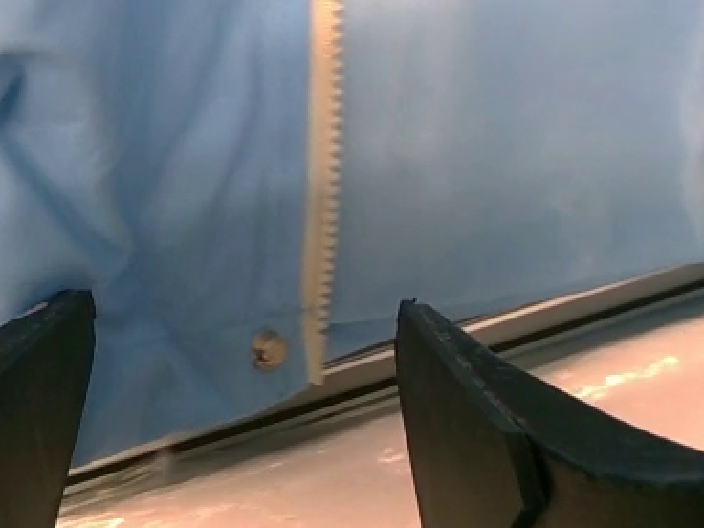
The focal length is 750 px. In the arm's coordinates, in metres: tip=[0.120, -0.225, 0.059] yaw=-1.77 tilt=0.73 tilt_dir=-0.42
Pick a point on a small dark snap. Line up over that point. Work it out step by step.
Small dark snap: pixel (270, 349)
Going straight down, the gripper lands at: (224, 287)
Error right in the image ≈ 0.010 m
Error up in the image ≈ -0.016 m
Image right, in the arm's axes = (cos(yaw), sin(yaw)) = (cos(-1.77), sin(-1.77)) = (-0.198, -0.980)
Image up, in the arm's axes = (-sin(yaw), cos(yaw)) = (0.980, -0.198)
Move = error right × image right + error up × image up = 0.010 × (-0.198, -0.980) + (-0.016) × (0.980, -0.198) = (-0.018, -0.007) m
Target = tip + move = (0.120, -0.225) + (-0.018, -0.007) = (0.102, -0.232) m
Distance to move = √((-0.018)² + (-0.007)²) = 0.019 m
Already lined up (within 0.02 m)? 0.019 < 0.02, so yes
